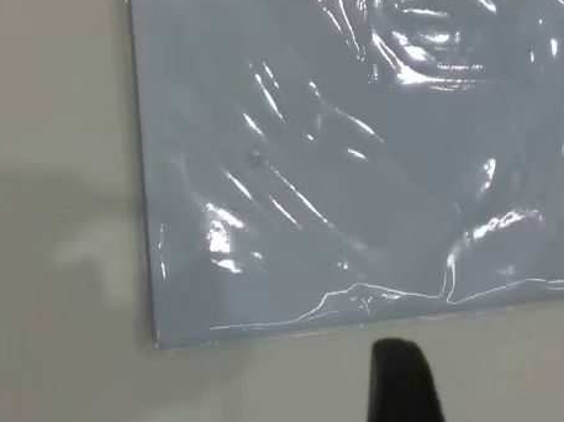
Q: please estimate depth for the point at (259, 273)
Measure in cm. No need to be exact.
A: 36 centimeters or so.
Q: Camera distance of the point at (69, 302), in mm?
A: 329 millimeters or so.
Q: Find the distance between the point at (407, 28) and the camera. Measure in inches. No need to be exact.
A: It's about 15 inches away.
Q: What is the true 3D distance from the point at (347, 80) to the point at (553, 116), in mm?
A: approx 119 millimeters
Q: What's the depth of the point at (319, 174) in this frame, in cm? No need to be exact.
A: That's 36 centimeters.
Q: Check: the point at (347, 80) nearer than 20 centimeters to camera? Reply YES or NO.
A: NO
